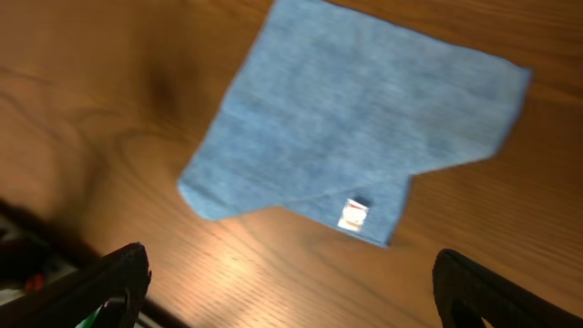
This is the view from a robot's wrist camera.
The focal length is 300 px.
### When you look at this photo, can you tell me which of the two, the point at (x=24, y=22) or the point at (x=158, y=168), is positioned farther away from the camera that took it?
the point at (x=24, y=22)

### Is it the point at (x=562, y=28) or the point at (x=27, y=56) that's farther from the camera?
the point at (x=27, y=56)

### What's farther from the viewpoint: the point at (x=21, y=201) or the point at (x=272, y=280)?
the point at (x=21, y=201)

